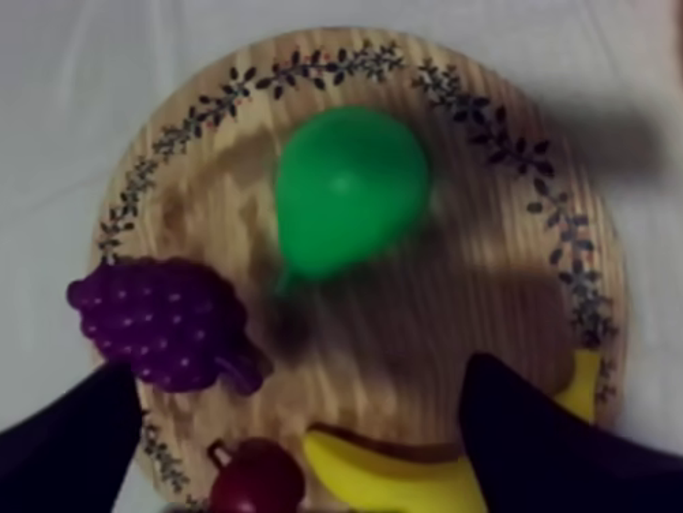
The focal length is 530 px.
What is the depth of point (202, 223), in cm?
29.1
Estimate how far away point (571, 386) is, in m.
0.201
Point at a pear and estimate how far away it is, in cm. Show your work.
Location: (349, 191)
Endpoints: (346, 106), (358, 263)
Span in pixels = sqrt((358 - 346)^2 + (263 - 106)^2) = 157 px
Actual span ≈ 6.4 cm
Depth = focal length * actual span / span in pixels = 530 * 6.4 / 157 = 21.6 cm
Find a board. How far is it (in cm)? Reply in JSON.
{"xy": [490, 273], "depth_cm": 23.0}
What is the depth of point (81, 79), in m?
0.329
